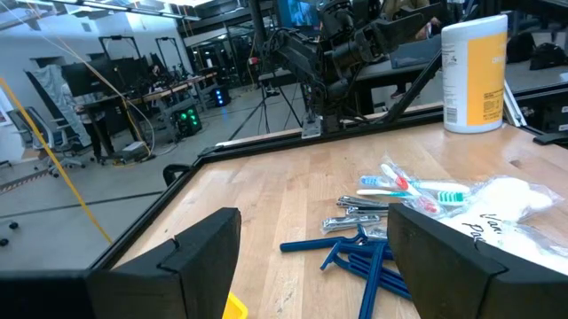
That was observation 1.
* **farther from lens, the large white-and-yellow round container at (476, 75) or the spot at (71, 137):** the spot at (71, 137)
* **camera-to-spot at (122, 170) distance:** 12.7 feet
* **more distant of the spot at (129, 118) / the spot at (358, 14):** the spot at (129, 118)
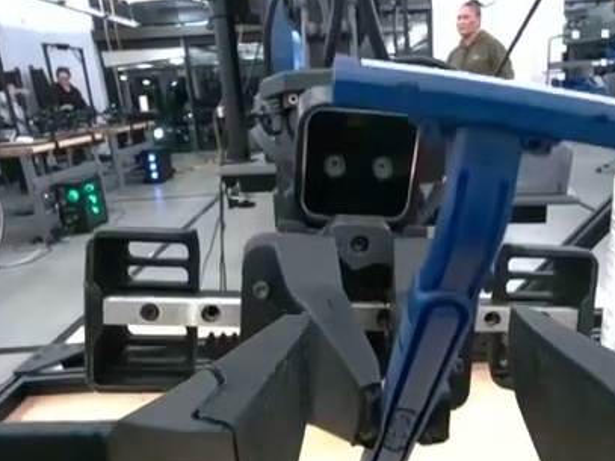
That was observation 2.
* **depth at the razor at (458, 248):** 0.3 feet
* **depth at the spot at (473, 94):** 0.2 feet
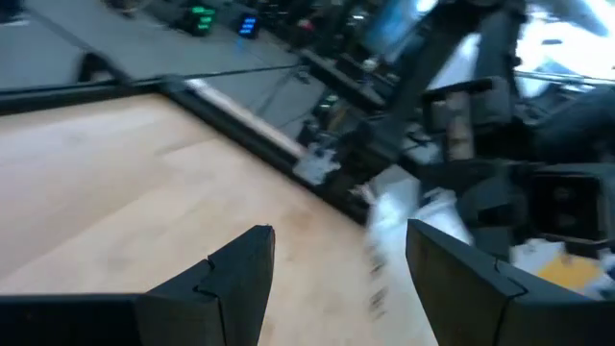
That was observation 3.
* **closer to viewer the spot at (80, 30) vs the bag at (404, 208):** the bag at (404, 208)
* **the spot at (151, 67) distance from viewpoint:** 8.9 feet
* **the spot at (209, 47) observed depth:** 13.9 feet
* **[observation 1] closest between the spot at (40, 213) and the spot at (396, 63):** the spot at (396, 63)
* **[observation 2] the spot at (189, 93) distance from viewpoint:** 17.7 feet
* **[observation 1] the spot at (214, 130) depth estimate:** 15.4 feet
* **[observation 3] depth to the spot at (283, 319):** 1.0 feet
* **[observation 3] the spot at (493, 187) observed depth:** 0.7 feet
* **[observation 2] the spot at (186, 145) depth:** 18.3 feet
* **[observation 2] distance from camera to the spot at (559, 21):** 15.7 feet
